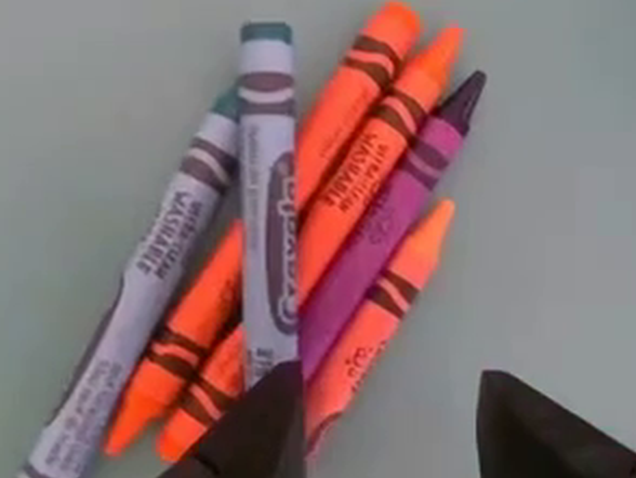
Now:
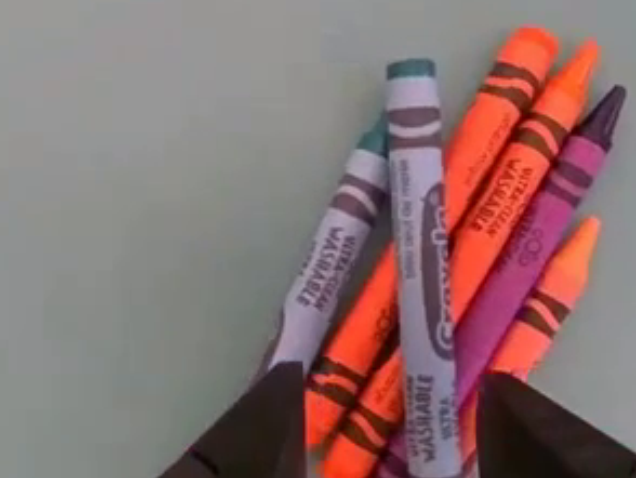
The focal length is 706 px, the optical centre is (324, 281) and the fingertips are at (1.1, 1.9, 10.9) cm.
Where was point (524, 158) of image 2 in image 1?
[381, 135]
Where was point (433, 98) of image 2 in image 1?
[288, 65]
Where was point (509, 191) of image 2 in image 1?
[364, 167]
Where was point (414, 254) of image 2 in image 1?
[259, 223]
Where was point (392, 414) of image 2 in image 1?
[233, 388]
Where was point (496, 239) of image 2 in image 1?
[349, 214]
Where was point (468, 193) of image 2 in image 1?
[323, 166]
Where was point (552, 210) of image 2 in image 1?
[407, 190]
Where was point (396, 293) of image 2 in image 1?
[241, 263]
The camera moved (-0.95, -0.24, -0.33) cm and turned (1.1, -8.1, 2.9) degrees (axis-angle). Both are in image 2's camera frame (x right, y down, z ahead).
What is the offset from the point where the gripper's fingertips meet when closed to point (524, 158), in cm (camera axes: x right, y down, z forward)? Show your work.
In image 1: (381, 135)
Lens distortion: small
Corrected for the turn = (381, 135) rotated by (-1.1, 8.1, -2.9) degrees = (476, 141)
Shift in x = 476 − 524 = -48 px
Pixels from centre = 476 − 324 = 152 px
Depth = (focal length × move right − pixels from centre × move ahead) / shift = (706 × (-0.95) − 152 × (-0.33)) / (-48) = (-670.7 − (-50.16)) / (-48) = -620.54 / (-48) = 12.9 cm
Right of the camera = (x − centre x) × depth / focal length = (524 − 324) × 12.9 / 706 = 3.7 cm
Down from the camera = (y − centre y) × depth / focal length = (158 − 281) × 12.9 / 706 = -2.2 cm
From the fingertips = (right, down, depth) − fingertips = (3.7, -2.2, 12.9) − (1.1, 1.9, 10.9) = (2.6, -4.1, 2.0) cm
If I closed now, would that point be between the fingertips? no
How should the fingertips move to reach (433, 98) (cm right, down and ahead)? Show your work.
In image 1: (288, 65)
Lens distortion: small
Corrected for the turn = (288, 65) rotated by (-1.1, 8.1, -2.9) degrees = (377, 79)
Shift in x = 377 − 433 = -56 px
Pixels from centre = 377 − 324 = 53 px
Depth = (focal length × move right − pixels from centre × move ahead) / shift = (706 × (-0.95) − 53 × (-0.33)) / (-56) = (-670.7 − (-17.49)) / (-56) = -653.21 / (-56) = 11.7 cm
Right of the camera = (x − centre x) × depth / focal length = (433 − 324) × 11.7 / 706 = 1.8 cm
Down from the camera = (y − centre y) × depth / focal length = (98 − 281) × 11.7 / 706 = -3.0 cm
From the fingertips = (right, down, depth) − fingertips = (1.8, -3.0, 11.7) − (1.1, 1.9, 10.9) = (0.7, -4.9, 0.8) cm
If I closed now, would that point be between the fingertips? no
